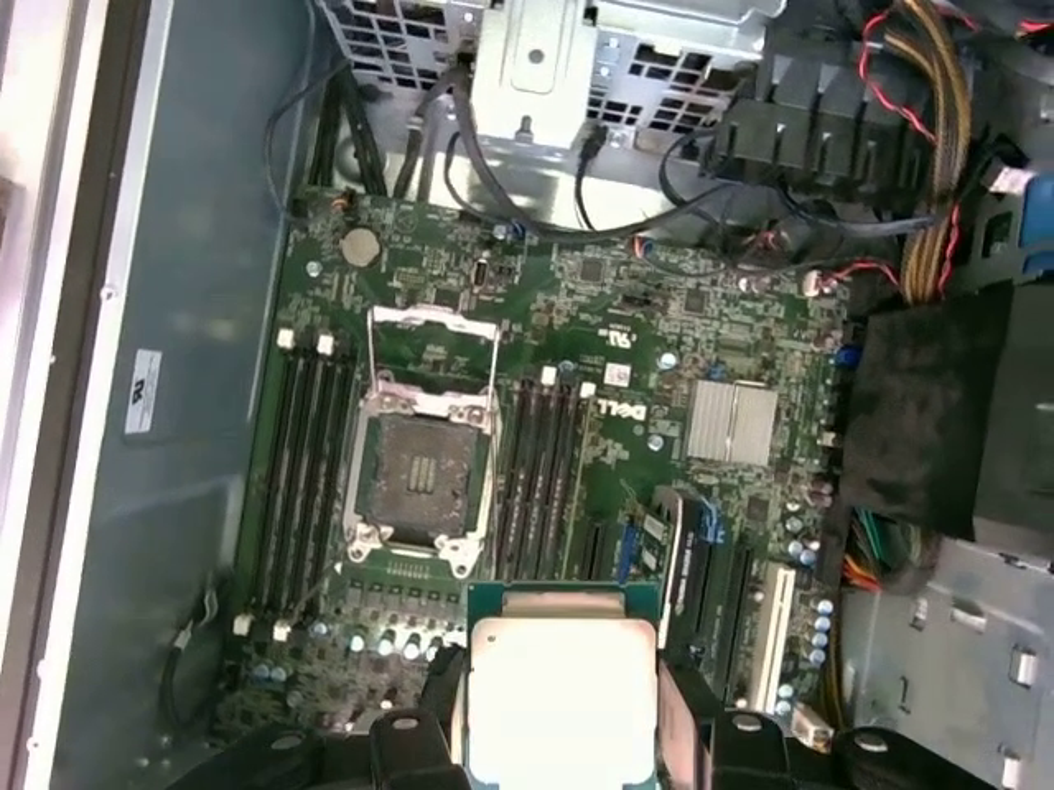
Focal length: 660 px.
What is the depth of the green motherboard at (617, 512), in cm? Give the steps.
Actual size ≈ 30.6 cm
Opposite edges: (252, 462), (817, 540)
Apparent size = √((817 − 252)² + (540 − 462)²) = 570 px
Depth = focal length × actual size / apparent size = 660 × 30.6 / 570 = 35.4 cm
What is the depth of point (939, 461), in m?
0.263
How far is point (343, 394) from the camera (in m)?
0.344
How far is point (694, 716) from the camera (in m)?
0.115
